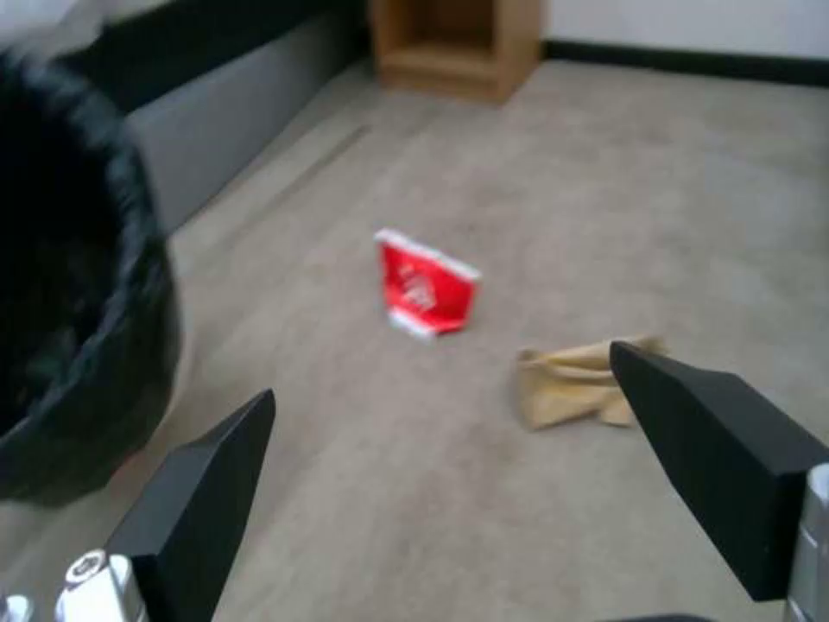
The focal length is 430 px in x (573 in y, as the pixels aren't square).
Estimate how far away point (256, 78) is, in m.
1.015
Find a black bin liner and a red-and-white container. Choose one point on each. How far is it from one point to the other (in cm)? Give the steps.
Black bin liner: pixel (110, 361), depth ≈ 30.8 cm
Red-and-white container: pixel (430, 286), depth ≈ 61.0 cm
Offset across the image ≈ 25.0 cm
Depth offset = 61.0 − 30.8 = 30.2 cm
Straight-line distance = √(offset across the image² + depth offset²) = √(25.0² + 30.2²) = 39.2 cm
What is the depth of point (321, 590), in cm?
42.2
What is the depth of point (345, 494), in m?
0.483
